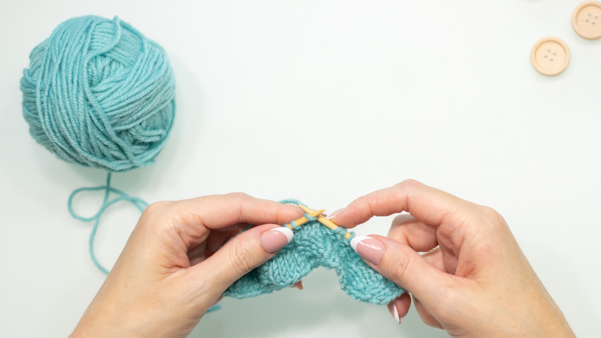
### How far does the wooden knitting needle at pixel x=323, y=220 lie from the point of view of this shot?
288 millimetres

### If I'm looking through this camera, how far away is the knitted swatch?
296 millimetres

